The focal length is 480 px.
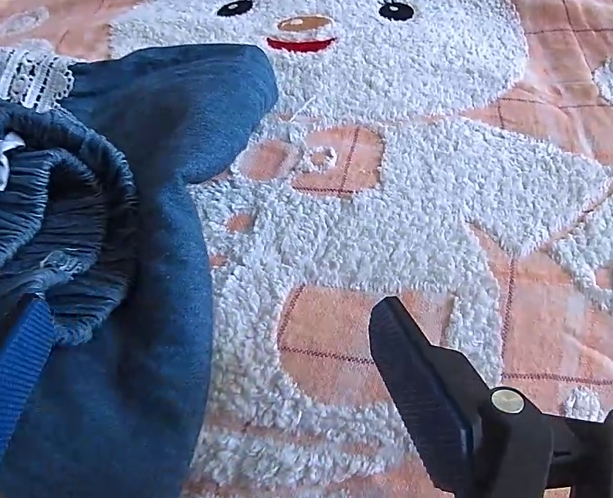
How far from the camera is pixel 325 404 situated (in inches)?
5.81

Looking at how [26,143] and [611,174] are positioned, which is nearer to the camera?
[26,143]

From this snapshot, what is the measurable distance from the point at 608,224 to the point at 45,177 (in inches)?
8.97

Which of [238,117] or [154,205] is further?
[238,117]

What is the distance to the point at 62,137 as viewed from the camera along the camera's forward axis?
152mm

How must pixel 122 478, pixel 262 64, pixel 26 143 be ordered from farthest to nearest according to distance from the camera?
pixel 262 64 → pixel 26 143 → pixel 122 478

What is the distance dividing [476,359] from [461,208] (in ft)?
0.221

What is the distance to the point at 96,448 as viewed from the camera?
0.405ft

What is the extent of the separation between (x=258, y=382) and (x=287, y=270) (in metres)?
0.046

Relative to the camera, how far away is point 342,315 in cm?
16.5

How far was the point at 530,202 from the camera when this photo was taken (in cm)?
19.1

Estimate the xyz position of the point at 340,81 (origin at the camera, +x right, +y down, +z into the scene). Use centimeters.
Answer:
(2.1, -8.9, 24.5)

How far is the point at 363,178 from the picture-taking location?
20.8cm

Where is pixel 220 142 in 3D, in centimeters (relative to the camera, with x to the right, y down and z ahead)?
(-3.2, -4.0, 17.5)

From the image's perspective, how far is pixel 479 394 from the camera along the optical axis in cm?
8.4

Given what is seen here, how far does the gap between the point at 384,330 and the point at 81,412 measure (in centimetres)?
9.5

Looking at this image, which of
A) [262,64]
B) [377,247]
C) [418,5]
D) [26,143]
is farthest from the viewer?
[418,5]

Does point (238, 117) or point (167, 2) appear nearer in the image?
point (238, 117)

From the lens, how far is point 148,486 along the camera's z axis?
0.123 m

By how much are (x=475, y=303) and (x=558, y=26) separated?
0.752 ft

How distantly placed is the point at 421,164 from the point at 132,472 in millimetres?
171

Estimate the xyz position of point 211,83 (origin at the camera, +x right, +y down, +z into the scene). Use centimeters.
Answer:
(-3.9, -7.1, 19.1)

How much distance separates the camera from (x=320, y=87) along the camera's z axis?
24.3cm
